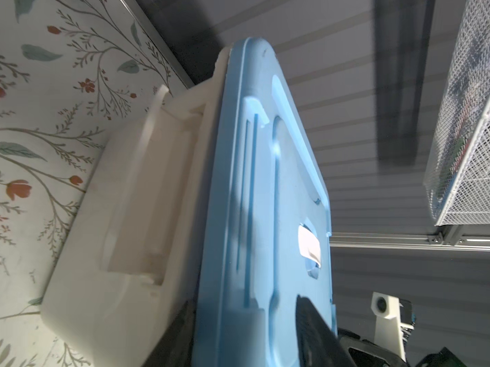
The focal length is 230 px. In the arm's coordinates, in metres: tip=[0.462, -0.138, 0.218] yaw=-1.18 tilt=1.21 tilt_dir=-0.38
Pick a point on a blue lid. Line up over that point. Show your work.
Blue lid: pixel (268, 189)
Spot straight below the gripper: (245, 313)
Gap right in the image ≈ 0.038 m
Gap up in the image ≈ 0.057 m
Image right, in the arm's axes = (cos(yaw), sin(yaw)) = (cos(-1.18), sin(-1.18)) = (0.381, -0.925)
Image up, in the arm's axes = (-sin(yaw), cos(yaw)) = (0.925, 0.381)
Move = gap right × image right + gap up × image up = 0.038 × (0.381, -0.925) + 0.057 × (0.925, 0.381) = (0.067, -0.013) m
New position = tip + move = (0.462, -0.138) + (0.067, -0.013) = (0.529, -0.151) m
Distance to move = √(0.067² + (-0.013)²) = 0.068 m
Lined up before the move (within 0.02 m)? 0.068 ≥ 0.02, so no
